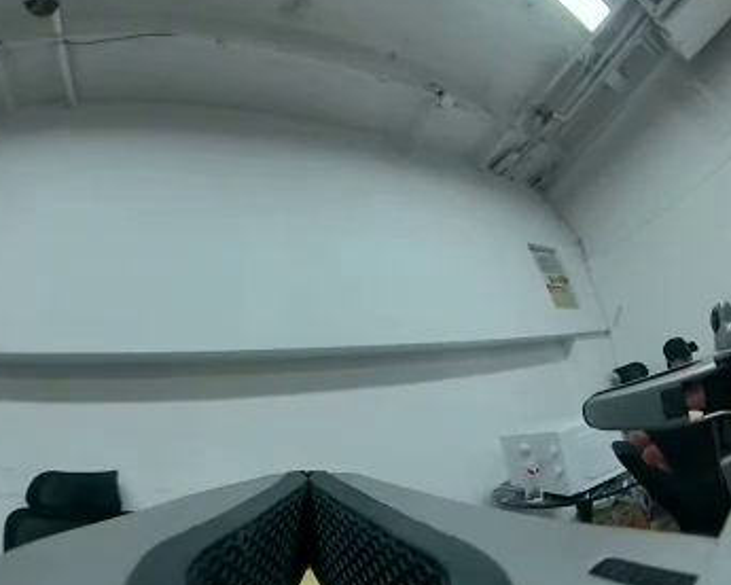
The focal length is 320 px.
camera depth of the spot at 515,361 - 2.03 m
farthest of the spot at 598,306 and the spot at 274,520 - The spot at 598,306
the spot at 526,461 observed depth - 1.16 m
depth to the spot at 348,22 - 1.74 m
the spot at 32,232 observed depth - 0.95 m
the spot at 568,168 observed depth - 3.18 m
